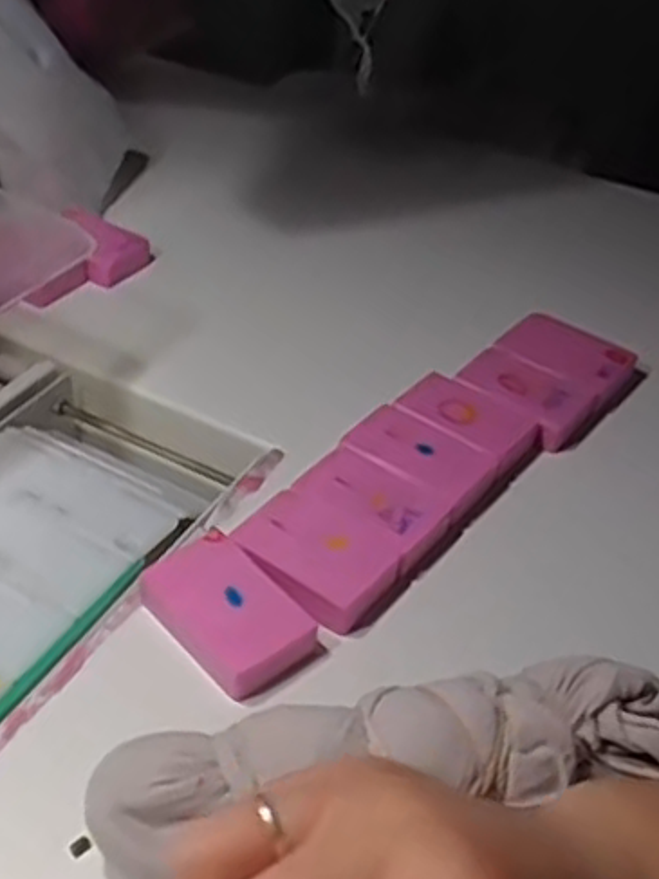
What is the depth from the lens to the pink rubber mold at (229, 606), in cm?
43.0
